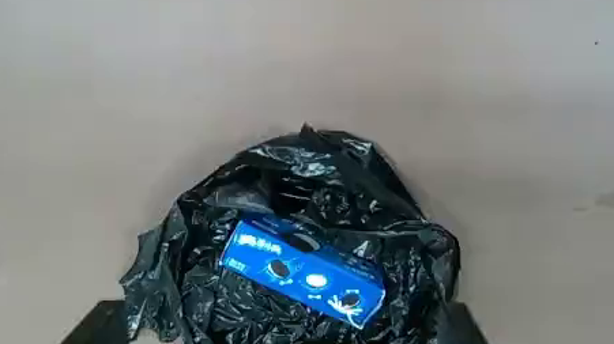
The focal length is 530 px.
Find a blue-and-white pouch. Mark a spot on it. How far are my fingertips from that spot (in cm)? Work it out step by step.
Where the fingertips would meet: at (286, 310), depth ≈ 15.6 cm
Blue-and-white pouch: at (304, 271), depth ≈ 56.3 cm
Ahead = object depth − fingertip depth = 56.3 − 15.6 = 40.7 cm
Right of the fingertips ≈ -0.2 cm
Down from the fingertips ≈ 9.0 cm
Straight-line distance = √(ahead² + right² + down²) = √(40.7² + (-0.2)² + 9.0²) = 41.7 cm
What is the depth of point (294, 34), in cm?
58.3
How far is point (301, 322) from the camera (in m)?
0.63
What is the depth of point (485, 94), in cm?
59.8
